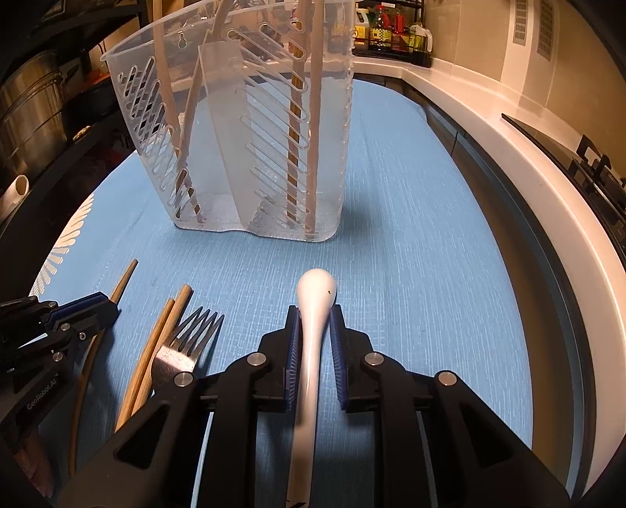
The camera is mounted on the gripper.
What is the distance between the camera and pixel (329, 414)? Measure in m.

0.096 m

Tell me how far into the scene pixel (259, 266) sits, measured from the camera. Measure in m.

0.150 m

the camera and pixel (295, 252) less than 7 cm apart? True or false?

False

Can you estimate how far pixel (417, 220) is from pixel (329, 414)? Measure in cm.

14.9 cm

